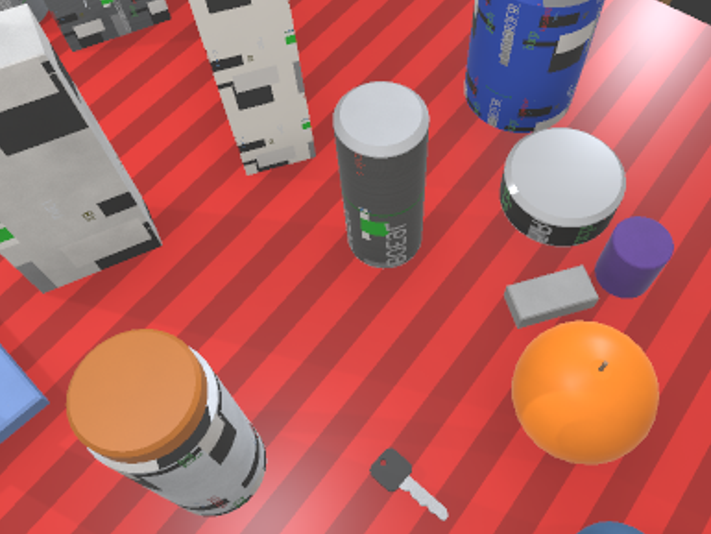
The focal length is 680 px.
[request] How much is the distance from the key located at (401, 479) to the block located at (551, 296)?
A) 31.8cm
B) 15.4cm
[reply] B
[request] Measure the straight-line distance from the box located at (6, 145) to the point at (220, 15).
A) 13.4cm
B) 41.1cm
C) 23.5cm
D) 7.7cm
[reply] A
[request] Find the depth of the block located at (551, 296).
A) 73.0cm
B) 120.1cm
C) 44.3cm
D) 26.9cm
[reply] C
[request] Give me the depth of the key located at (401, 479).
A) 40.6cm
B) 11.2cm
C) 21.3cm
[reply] A
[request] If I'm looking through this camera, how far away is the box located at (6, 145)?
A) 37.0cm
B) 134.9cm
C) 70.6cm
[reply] A
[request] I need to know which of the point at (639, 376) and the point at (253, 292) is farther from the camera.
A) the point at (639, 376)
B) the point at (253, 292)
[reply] B
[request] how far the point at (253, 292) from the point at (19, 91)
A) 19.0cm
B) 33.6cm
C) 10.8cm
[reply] A
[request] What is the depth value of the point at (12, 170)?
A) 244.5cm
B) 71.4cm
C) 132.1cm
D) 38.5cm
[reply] D
